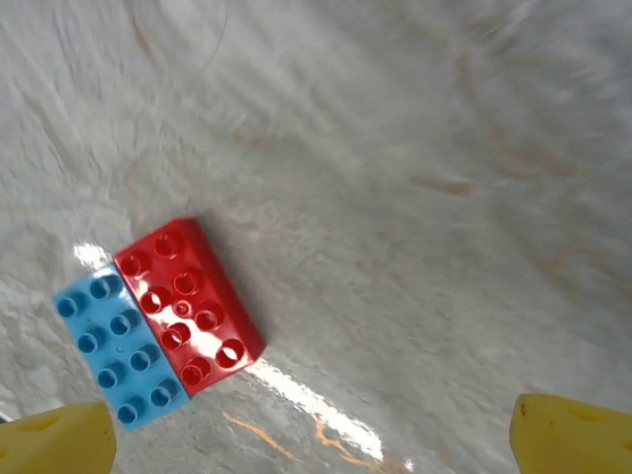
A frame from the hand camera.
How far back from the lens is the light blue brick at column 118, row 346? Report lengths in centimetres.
approx. 17.3 cm
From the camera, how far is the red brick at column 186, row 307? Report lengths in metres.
approx. 0.170 m
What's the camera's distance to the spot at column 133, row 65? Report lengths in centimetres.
approx. 18.6 cm
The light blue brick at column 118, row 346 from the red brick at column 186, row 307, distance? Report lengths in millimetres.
approx. 33 mm
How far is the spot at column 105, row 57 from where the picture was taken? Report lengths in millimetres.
approx. 187 mm
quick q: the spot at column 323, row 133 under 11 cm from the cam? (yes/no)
no
